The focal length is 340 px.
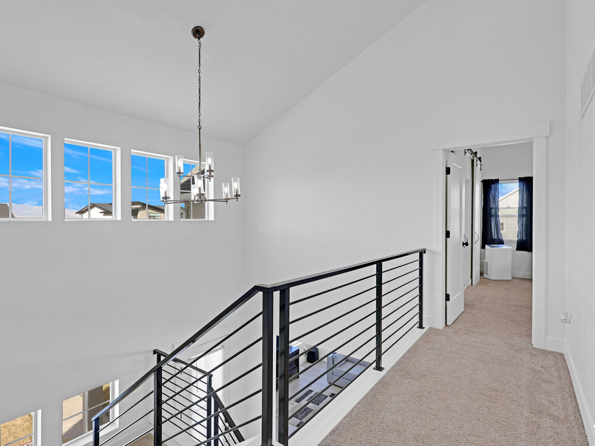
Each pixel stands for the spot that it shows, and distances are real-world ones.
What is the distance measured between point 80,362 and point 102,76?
10.4 feet

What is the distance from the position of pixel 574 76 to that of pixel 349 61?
2528 millimetres

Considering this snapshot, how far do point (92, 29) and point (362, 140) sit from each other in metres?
3.08

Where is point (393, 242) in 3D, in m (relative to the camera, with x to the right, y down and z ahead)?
(1.16, 0.24, 4.19)

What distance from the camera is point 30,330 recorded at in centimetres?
347

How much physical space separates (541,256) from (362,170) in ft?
6.90

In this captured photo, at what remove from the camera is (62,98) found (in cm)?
371

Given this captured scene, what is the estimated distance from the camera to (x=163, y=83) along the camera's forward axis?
390cm

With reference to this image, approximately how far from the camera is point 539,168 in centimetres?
328

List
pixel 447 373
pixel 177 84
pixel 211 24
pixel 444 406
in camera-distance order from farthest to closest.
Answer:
pixel 177 84
pixel 211 24
pixel 447 373
pixel 444 406

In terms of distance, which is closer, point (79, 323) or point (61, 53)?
point (61, 53)

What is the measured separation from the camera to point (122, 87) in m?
3.78

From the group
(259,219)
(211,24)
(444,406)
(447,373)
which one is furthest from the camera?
(259,219)

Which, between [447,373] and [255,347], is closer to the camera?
[447,373]

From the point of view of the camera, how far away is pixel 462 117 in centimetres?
371

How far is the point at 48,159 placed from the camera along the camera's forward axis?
3.67 m

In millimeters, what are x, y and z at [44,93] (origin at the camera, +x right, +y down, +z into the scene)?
(-2689, -1378, 3570)

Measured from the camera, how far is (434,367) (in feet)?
9.16

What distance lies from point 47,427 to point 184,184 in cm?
332

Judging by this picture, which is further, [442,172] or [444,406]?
[442,172]

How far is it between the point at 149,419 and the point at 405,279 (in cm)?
396

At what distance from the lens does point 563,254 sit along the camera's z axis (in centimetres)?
321

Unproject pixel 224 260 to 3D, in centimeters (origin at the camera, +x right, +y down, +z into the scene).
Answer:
(-121, 61, 563)
